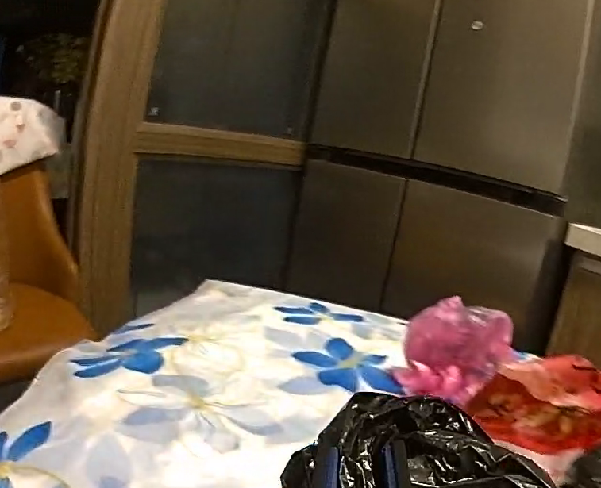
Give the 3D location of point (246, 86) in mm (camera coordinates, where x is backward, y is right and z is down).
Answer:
(-1258, -151, -429)

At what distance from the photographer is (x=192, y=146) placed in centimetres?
115.2

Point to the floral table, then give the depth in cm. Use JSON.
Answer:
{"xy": [129, 437], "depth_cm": 25.3}

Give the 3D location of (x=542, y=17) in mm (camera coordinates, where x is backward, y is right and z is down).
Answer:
(-836, 471, -497)

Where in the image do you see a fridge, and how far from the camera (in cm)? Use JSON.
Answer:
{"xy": [479, 110], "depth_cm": 95.3}

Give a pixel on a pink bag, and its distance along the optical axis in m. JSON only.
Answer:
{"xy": [455, 340], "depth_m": 0.365}

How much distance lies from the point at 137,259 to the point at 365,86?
697 mm

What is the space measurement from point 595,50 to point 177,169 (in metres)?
0.974

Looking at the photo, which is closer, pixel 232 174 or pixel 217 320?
pixel 217 320

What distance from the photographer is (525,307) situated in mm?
896

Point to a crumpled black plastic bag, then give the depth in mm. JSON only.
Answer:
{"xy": [447, 469], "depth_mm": 117}

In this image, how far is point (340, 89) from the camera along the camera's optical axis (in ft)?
4.075

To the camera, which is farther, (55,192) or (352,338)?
(55,192)

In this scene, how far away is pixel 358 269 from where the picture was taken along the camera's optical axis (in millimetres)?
1202

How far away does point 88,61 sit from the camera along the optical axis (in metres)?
0.970

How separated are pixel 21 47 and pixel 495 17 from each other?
243.2cm

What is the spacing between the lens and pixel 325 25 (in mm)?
1336

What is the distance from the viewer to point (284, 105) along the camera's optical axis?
1.366m

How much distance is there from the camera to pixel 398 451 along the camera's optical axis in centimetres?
10.3

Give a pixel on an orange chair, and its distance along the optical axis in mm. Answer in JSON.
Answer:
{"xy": [39, 324], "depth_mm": 839}

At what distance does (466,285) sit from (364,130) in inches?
18.20

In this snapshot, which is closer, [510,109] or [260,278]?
[510,109]
